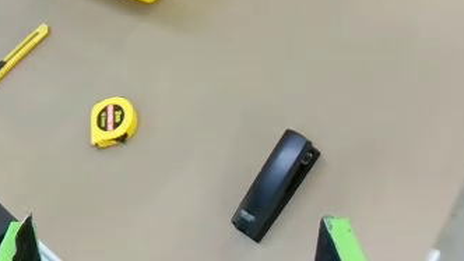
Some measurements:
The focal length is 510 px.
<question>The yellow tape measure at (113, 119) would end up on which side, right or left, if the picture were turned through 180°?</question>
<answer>right</answer>
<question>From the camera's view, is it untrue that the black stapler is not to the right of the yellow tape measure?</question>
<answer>yes</answer>
